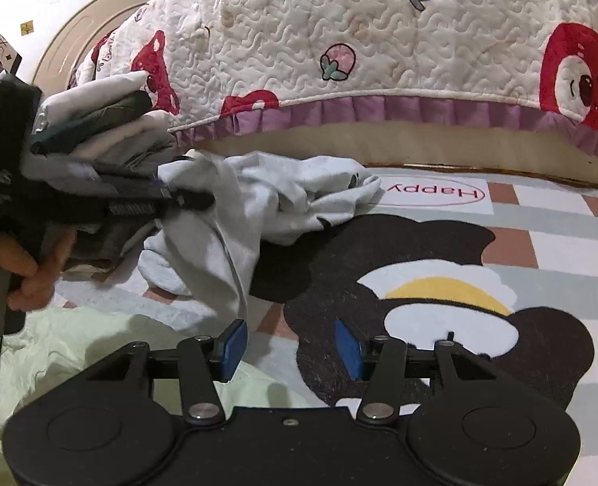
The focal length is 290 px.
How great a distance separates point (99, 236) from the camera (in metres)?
0.41

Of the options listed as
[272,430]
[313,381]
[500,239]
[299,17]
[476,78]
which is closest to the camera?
[272,430]

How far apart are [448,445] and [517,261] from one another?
0.30 metres

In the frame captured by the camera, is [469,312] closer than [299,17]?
Yes

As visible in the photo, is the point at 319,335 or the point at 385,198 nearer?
the point at 319,335

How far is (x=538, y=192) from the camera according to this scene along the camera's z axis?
1.119 ft

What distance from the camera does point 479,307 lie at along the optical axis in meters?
0.23

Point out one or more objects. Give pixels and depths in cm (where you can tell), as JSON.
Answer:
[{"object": "cartoon rug", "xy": [432, 242], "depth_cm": 31.8}, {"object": "pale green cloth", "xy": [76, 341]}, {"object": "quilted bedspread", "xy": [333, 44], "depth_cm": 41.8}]

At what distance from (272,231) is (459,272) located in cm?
20.5

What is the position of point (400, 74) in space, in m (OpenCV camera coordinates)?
(0.166, -0.272, 0.405)

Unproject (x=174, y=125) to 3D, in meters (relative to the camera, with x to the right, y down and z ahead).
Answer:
(-0.310, -0.300, 0.663)

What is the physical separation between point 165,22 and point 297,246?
25.17 inches

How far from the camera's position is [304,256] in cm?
35.3

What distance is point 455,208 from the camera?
1.177 feet

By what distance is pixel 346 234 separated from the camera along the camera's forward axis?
36.8 cm

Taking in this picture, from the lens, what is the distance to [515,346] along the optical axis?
0.19 metres

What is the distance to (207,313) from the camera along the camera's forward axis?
0.31 metres

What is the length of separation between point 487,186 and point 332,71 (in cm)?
31.5
